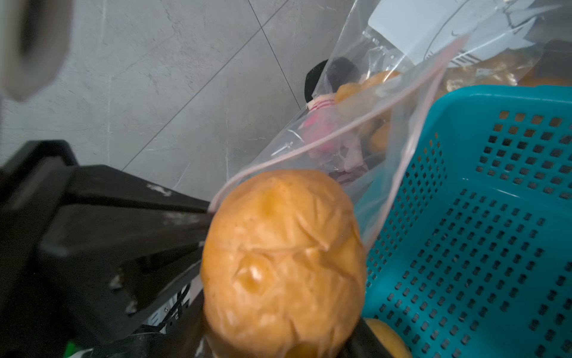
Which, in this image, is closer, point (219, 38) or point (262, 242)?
point (262, 242)

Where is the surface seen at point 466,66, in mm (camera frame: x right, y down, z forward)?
(175, -97, 183)

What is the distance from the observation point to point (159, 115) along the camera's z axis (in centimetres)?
40.6

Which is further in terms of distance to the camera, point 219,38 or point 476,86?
point 219,38

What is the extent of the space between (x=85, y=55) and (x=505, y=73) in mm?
529

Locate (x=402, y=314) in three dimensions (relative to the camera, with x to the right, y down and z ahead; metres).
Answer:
(0.140, 0.138, 0.219)

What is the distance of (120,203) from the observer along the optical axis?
0.08 m

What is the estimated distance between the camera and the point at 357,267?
2.46 inches

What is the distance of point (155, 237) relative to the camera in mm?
81

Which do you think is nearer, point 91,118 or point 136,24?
point 136,24

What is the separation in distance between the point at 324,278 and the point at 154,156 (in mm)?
476

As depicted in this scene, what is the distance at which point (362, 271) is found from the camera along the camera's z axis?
0.06 meters

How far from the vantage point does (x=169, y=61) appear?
0.38m

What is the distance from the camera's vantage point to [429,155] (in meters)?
0.21

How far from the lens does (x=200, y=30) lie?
37.9 cm

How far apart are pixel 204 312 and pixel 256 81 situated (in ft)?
1.59
